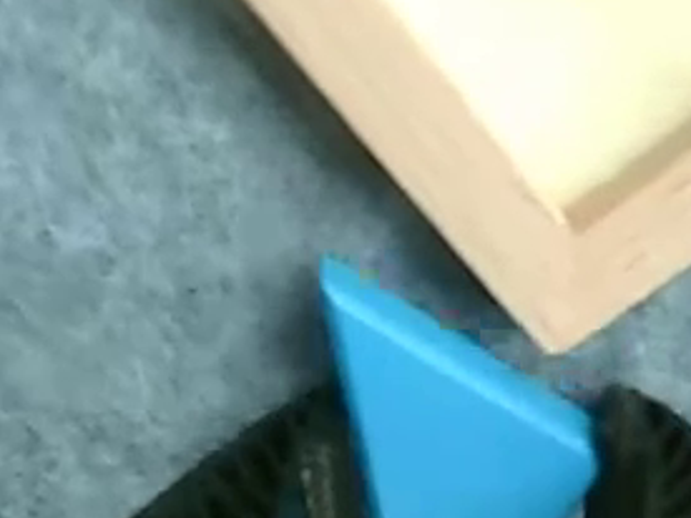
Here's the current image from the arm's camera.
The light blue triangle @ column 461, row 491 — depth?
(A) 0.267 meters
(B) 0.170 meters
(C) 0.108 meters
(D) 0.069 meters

(C) 0.108 meters

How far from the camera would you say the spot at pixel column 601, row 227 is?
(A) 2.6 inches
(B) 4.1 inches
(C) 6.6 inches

(B) 4.1 inches

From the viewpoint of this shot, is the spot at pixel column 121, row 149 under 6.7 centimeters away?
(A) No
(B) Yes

(A) No

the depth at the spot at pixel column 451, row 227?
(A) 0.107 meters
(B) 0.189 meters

(A) 0.107 meters

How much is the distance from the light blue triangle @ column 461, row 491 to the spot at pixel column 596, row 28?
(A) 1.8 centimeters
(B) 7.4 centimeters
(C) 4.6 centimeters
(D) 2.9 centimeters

(C) 4.6 centimeters

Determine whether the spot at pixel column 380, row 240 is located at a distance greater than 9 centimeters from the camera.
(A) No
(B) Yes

(B) Yes

